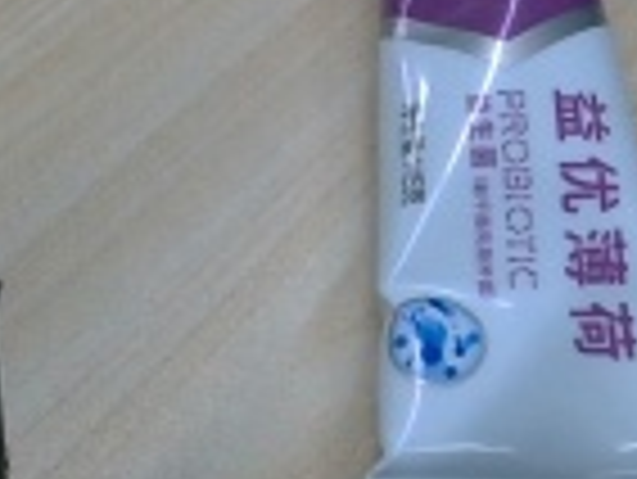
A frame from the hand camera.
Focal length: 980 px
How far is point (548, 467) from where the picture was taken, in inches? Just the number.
5.0

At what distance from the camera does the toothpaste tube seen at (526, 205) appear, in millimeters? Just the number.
138

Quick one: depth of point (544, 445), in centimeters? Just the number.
12.7

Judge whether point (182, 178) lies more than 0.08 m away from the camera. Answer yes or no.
Yes.

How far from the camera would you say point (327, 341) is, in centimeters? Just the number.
14.0

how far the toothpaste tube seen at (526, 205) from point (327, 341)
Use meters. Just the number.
0.034

